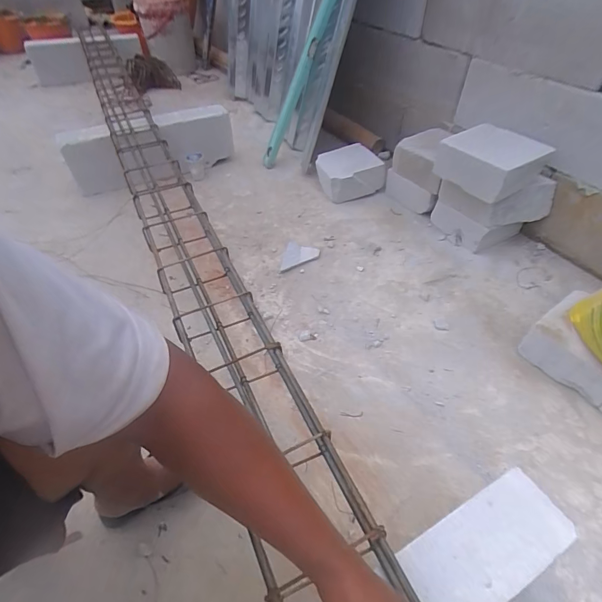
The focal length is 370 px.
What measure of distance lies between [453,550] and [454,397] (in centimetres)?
43.2

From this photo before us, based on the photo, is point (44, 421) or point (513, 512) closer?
point (44, 421)

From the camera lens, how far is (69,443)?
24.9 centimetres

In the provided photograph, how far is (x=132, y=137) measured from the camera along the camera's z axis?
1.447 meters

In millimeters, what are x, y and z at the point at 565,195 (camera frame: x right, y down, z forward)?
(781, -311, 1105)

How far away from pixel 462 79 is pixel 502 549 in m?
1.431

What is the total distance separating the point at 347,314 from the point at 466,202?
1.711 ft

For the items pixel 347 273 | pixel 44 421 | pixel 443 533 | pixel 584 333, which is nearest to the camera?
pixel 44 421

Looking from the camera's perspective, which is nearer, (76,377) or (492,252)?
(76,377)

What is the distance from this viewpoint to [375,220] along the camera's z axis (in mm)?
1422

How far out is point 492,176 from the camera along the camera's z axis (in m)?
1.022

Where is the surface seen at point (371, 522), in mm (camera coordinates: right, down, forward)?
(83, 261, 441)

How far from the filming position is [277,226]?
139.2cm

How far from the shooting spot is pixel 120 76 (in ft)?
7.214

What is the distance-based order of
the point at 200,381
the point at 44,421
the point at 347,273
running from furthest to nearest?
the point at 347,273 → the point at 200,381 → the point at 44,421

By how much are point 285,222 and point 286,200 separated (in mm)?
200

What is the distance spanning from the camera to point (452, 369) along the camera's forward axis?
0.920 metres

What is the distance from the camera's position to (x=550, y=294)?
1.095 meters

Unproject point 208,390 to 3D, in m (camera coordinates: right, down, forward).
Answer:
(-0.076, 0.073, 0.307)

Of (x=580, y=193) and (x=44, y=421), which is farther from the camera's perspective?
(x=580, y=193)

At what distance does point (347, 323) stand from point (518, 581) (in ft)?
2.144

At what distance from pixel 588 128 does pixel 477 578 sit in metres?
1.100

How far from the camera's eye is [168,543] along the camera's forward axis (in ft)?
2.197
